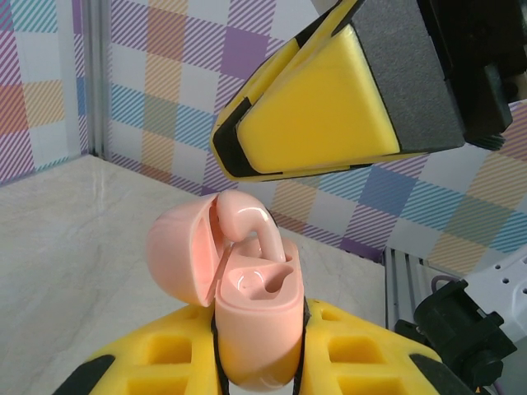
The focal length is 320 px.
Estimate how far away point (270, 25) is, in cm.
59.7
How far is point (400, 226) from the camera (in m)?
0.668
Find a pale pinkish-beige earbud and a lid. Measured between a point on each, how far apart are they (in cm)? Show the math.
Pale pinkish-beige earbud: at (242, 214), depth ≈ 8.3 cm
Lid: at (187, 244), depth ≈ 6.5 cm
Offset across the image ≈ 1.1 cm
Depth offset = 8.3 - 6.5 = 1.8 cm
Total distance = √(offset across the image² + depth offset²) = √(1.1² + 1.8²) = 2.1 cm
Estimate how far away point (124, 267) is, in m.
0.483
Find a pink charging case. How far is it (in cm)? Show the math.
Pixel: (194, 263)
Edges: (182, 205), (298, 360)
Span in pixels = √((298 - 182)² + (360 - 205)²) = 194 px
True span ≈ 4.4 cm
Depth = focal length × true span / span in pixels = 320 × 4.4 / 194 = 7.3 cm
